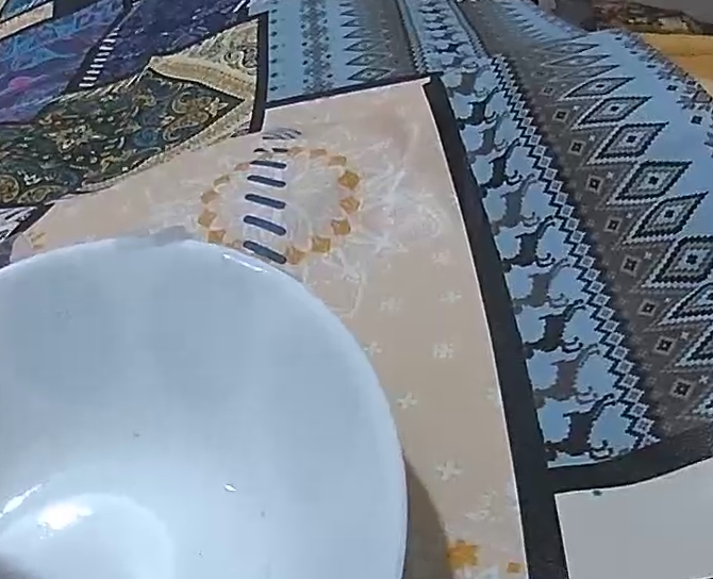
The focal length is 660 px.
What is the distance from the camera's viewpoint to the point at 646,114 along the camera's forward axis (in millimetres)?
182

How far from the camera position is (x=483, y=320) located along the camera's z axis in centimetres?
17.4

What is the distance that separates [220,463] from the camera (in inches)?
5.41

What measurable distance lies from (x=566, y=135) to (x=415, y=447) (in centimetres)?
11.3

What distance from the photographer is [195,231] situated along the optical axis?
217 millimetres

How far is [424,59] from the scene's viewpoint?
0.353 m

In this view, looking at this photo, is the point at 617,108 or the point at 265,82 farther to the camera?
the point at 265,82

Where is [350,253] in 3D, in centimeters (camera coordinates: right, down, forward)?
(-0.2, -1.1, 20.2)

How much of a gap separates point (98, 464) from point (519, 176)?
0.485 feet

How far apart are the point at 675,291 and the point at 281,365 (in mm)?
99

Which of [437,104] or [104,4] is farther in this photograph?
[104,4]

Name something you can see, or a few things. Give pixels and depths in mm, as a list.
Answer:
- bowl [79,436]: 149 mm
- patterned cloth [645,235]: 165 mm

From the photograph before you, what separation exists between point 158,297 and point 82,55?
1.443 feet

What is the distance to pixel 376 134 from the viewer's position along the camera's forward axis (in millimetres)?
233

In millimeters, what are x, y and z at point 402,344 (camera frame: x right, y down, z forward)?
(12, 14, 173)

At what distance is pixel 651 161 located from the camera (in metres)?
0.174

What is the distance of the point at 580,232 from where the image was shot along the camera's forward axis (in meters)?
0.178

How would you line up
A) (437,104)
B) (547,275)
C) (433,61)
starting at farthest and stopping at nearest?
1. (433,61)
2. (437,104)
3. (547,275)
